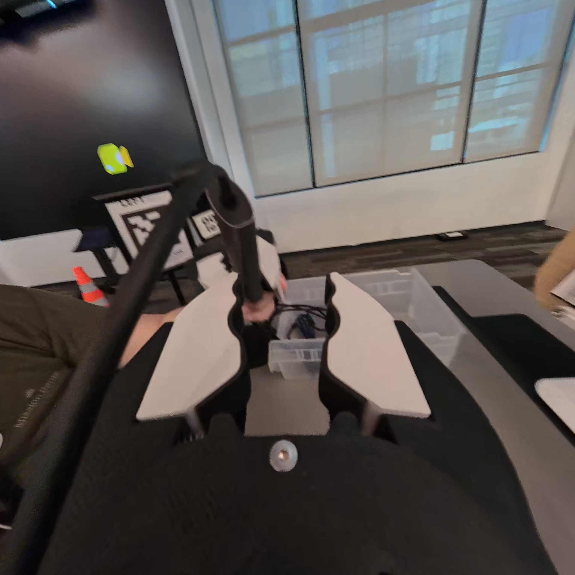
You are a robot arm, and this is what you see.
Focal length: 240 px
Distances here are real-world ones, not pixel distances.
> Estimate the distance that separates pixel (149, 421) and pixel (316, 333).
49 cm
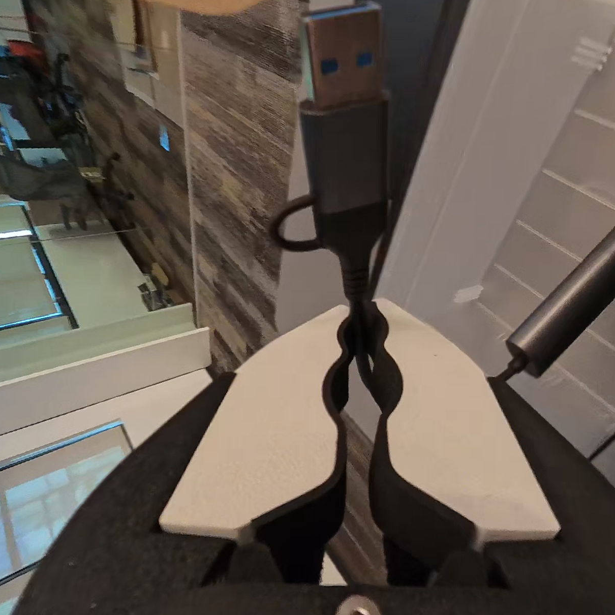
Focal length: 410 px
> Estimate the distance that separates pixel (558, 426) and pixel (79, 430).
328 cm
